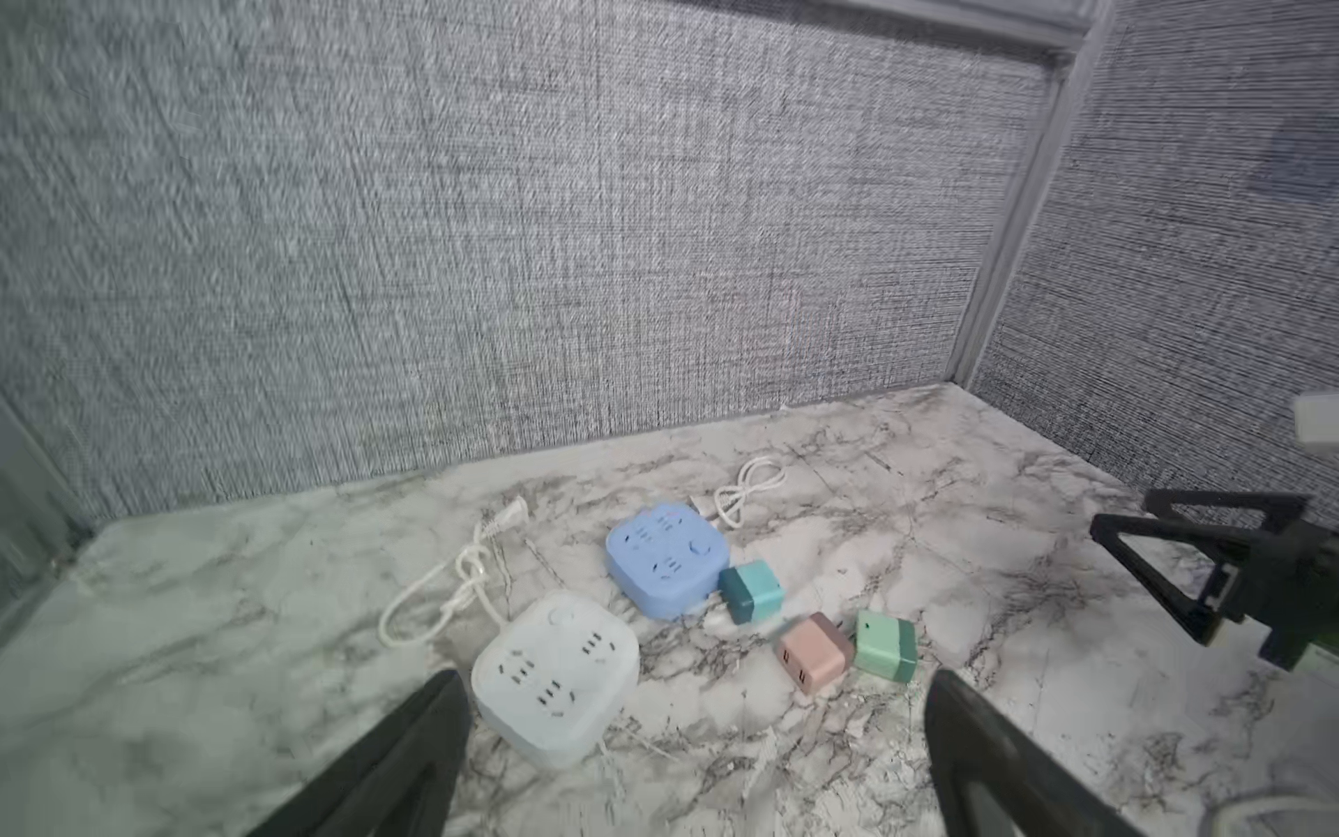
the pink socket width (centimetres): 5.0
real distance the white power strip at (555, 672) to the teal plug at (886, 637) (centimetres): 25.2
